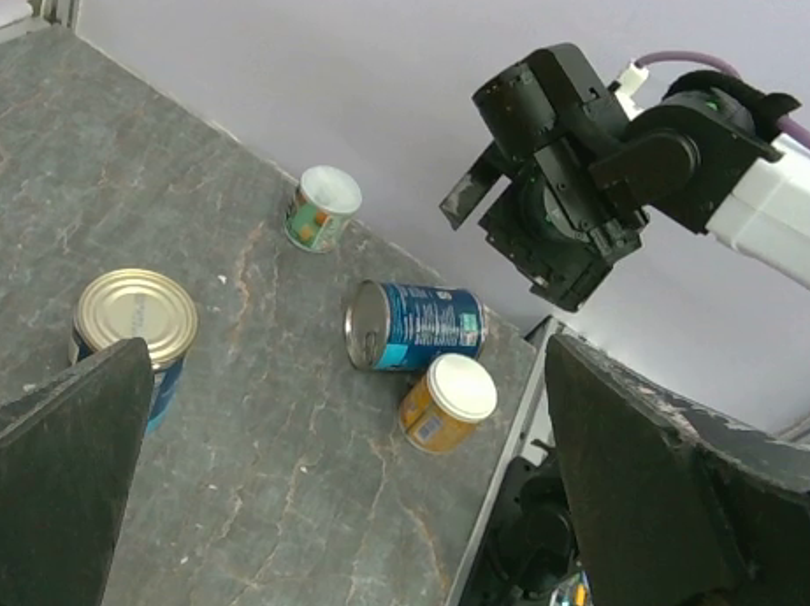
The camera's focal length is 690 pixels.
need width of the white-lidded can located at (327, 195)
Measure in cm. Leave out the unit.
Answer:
6.4
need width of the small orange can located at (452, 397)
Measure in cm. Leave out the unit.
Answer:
6.0
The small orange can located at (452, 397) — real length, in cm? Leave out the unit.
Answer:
9.5
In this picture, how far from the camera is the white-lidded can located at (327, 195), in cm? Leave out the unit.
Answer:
71.1
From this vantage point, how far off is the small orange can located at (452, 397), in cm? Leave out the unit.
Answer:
58.8
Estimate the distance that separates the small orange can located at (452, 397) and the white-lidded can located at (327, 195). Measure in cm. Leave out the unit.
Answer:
24.8
